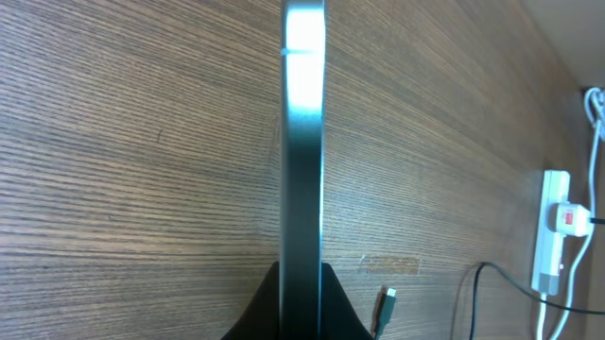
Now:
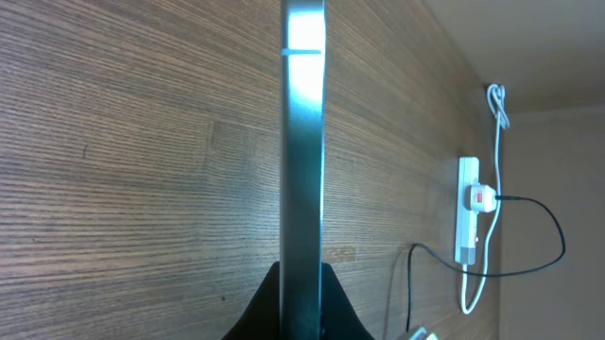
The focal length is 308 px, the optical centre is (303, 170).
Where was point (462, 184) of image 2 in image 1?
[546, 201]
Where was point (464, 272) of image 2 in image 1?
[542, 301]
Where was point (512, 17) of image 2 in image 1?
out of view
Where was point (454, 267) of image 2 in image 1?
[530, 294]
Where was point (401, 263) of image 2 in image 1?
[467, 282]
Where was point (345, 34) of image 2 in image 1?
[423, 27]
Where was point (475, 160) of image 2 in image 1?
[565, 174]
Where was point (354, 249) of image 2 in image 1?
[417, 261]
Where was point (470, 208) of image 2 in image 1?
[555, 229]
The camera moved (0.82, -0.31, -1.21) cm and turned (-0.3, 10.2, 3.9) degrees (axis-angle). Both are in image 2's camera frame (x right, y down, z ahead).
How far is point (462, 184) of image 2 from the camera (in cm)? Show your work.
In image 1: (546, 201)
Lens distortion: small
Corrected for the turn = (546, 201) rotated by (0.3, -10.2, -3.9) degrees = (468, 183)
Shift in x = 468 - 462 = 6 px, too small to triangulate
Estimated depth ≈ 58.8 cm
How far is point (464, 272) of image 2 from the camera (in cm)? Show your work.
In image 1: (542, 301)
Lens distortion: small
Corrected for the turn = (542, 301) rotated by (0.3, -10.2, -3.9) degrees = (471, 272)
Shift in x = 471 - 464 = 7 px, too small to triangulate
Estimated depth ≈ 60.0 cm
